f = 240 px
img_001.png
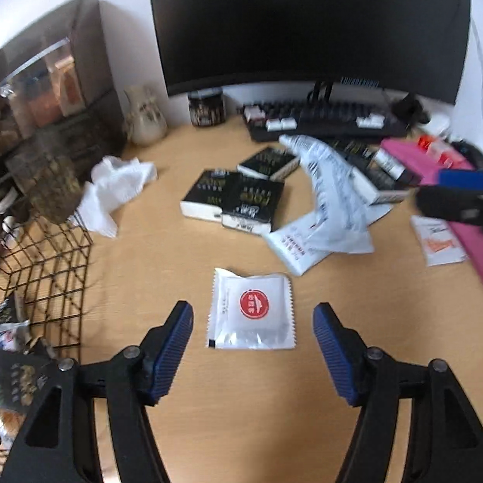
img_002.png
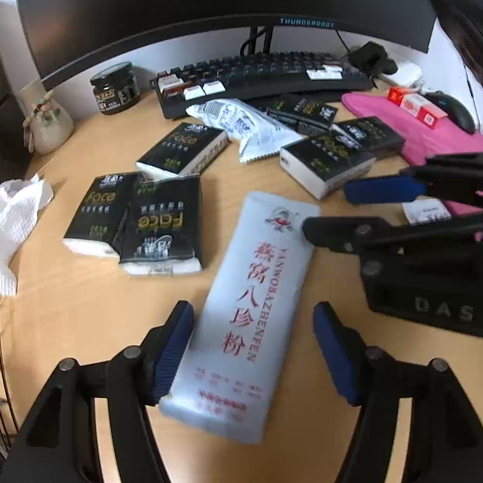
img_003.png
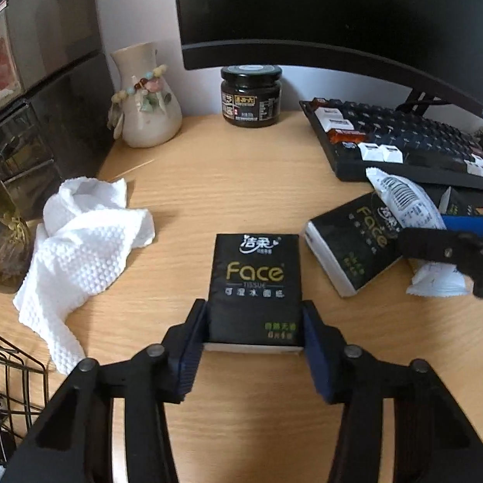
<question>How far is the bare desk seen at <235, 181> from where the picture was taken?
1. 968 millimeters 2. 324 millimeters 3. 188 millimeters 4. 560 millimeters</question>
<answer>3</answer>
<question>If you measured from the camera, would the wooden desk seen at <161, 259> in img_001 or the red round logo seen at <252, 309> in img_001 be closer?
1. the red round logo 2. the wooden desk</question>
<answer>1</answer>
